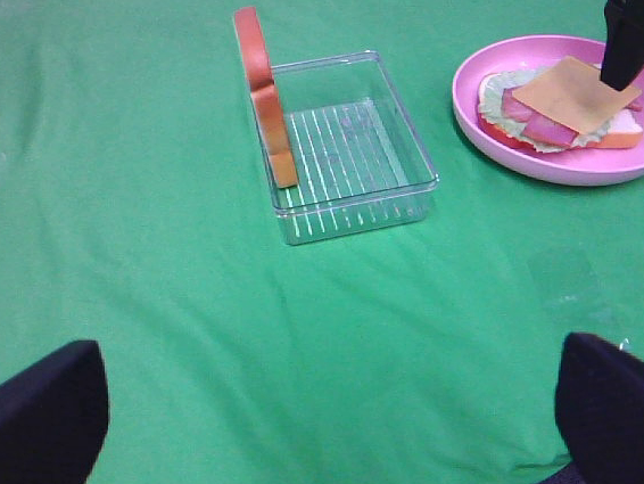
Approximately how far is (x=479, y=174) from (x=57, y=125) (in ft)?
1.373

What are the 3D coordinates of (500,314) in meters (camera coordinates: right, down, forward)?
(0.131, 0.053, 0.412)

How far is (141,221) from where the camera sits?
1.594 ft

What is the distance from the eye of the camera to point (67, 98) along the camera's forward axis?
1.974ft

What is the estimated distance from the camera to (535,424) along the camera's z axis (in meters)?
0.361

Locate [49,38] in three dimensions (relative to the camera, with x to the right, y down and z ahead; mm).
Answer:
(-326, -244, 679)

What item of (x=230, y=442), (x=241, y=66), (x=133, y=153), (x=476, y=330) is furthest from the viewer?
(x=241, y=66)

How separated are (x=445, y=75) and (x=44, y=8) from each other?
517mm

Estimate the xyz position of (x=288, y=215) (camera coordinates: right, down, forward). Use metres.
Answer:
(-0.026, -0.020, 0.434)

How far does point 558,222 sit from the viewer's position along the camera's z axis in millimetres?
465

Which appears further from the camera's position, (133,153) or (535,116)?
(133,153)

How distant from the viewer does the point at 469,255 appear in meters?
0.447

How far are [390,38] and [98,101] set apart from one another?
0.334m

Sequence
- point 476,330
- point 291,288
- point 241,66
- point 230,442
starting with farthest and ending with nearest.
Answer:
1. point 241,66
2. point 291,288
3. point 476,330
4. point 230,442

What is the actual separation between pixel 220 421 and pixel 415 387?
13.1 centimetres

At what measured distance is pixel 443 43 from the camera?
0.640m

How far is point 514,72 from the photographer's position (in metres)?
0.555

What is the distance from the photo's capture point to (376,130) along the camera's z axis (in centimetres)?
54.6

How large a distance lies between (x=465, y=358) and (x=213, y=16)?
0.529m

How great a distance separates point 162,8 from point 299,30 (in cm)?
18.7

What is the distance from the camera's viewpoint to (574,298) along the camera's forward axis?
41.8 cm

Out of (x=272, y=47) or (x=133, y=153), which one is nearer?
(x=133, y=153)

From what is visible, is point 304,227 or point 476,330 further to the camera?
point 304,227
